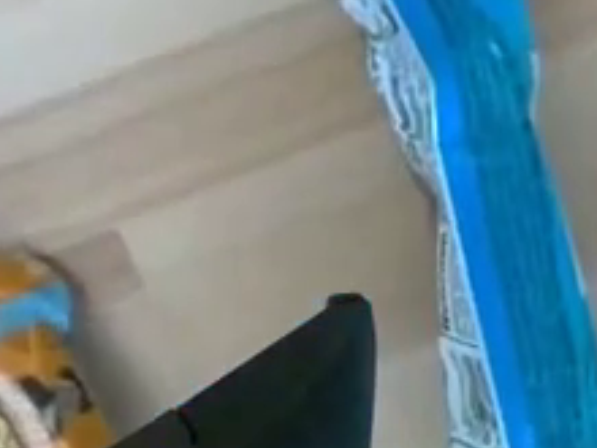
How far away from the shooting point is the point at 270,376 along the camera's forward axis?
0.08m

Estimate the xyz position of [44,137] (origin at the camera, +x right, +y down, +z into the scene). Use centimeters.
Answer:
(-4.5, -1.6, 17.5)

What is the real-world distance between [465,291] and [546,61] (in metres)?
0.05

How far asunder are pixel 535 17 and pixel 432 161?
0.04 m

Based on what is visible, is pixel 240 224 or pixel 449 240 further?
pixel 240 224

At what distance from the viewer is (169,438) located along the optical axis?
73 millimetres

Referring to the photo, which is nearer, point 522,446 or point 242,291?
point 522,446

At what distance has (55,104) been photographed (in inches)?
6.83

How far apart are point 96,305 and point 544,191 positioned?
8.7cm

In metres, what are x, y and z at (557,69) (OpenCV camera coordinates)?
(0.048, -0.029, 0.159)

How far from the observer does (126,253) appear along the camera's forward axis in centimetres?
17.6

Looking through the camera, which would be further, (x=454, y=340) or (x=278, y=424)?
(x=454, y=340)

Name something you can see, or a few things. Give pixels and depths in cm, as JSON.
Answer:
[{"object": "blue bar", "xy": [500, 373], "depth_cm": 14.5}]

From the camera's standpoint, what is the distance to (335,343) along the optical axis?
90mm

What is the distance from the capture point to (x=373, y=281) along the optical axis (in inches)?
6.73

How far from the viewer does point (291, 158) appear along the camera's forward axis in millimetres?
169

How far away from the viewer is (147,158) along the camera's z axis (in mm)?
173

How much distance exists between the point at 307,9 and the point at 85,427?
0.08 metres
